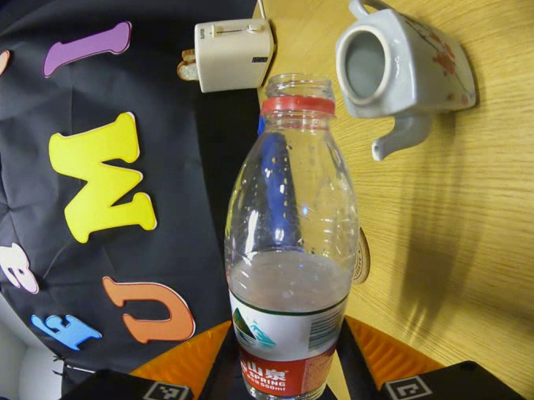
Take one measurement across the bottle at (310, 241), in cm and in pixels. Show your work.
Actual size ≈ 5.5 cm
Endpoints: (227, 240), (360, 243)
Apparent size = √((360 − 227)² + (243 − 240)²) = 133 px
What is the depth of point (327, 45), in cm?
22.5
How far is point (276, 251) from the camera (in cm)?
9.4
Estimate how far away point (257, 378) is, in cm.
11.3
